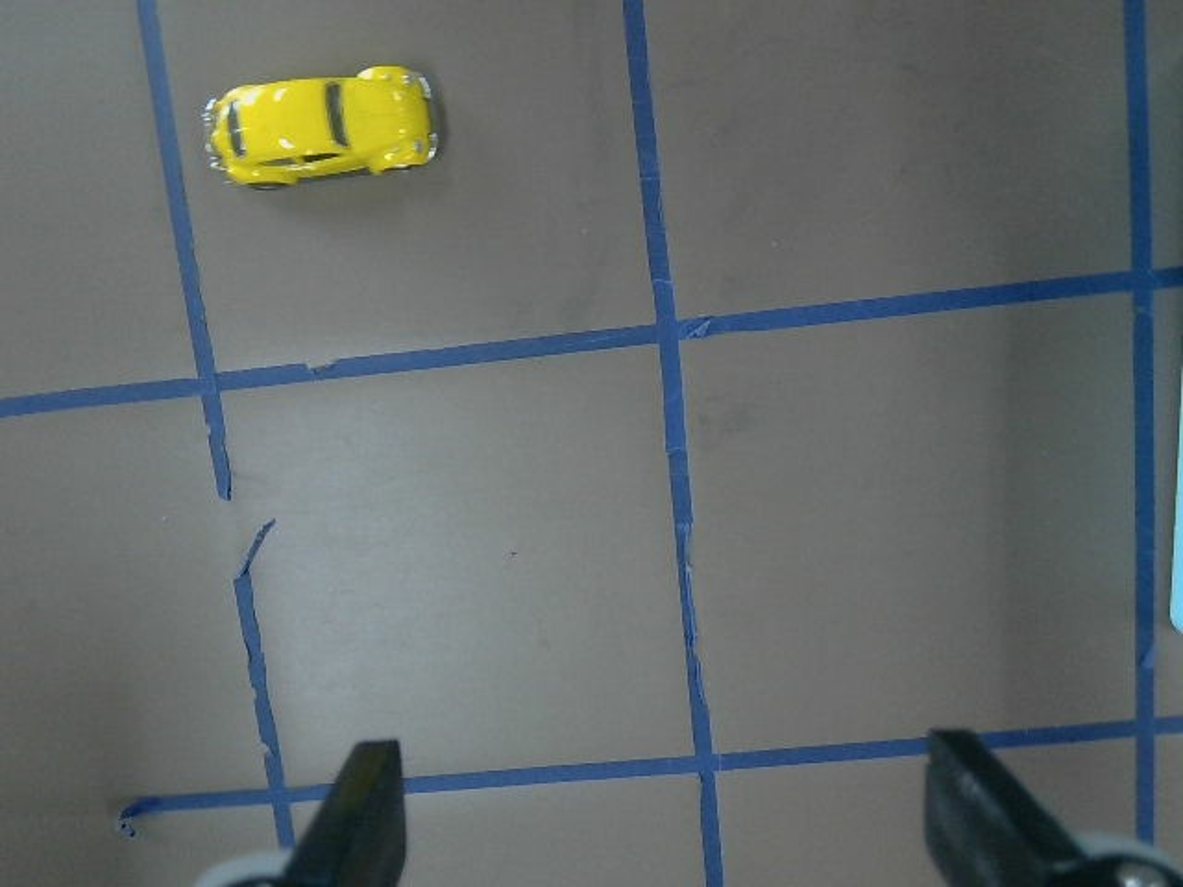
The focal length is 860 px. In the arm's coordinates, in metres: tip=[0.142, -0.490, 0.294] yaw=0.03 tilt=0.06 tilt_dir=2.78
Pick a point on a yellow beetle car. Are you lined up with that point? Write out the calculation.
Yellow beetle car: pixel (281, 133)
Spot straight below the gripper: (648, 501)
Error right in the picture ≈ -0.171 m
Error up in the picture ≈ 0.184 m
Picture right, in the arm's axes = (cos(yaw), sin(yaw)) = (cos(0.03), sin(0.03)) = (1.000, 0.030)
Picture up, in the arm's axes = (-sin(yaw), cos(yaw)) = (-0.030, 1.000)
Move = error right * picture right + error up * picture up = -0.171 * (1.000, 0.030) + 0.184 * (-0.030, 1.000) = (-0.177, 0.179) m
Target = tip + move = (0.142, -0.490) + (-0.177, 0.179) = (-0.035, -0.311) m
Length of the move = sqrt((-0.177)^2 + 0.179^2) = 0.252 m
Lined up (within 0.02 m)? 0.252 >= 0.02, so no
